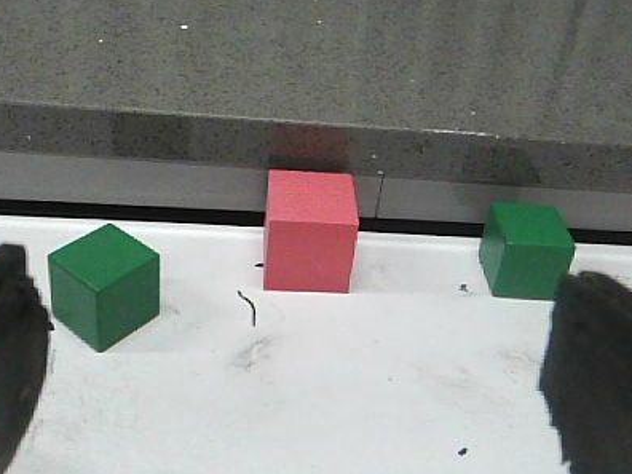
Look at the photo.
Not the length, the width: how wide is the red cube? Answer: The breadth of the red cube is about 6.0 cm.
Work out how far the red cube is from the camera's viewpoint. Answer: Relative to the camera, the red cube sits at a depth of 50.7 cm.
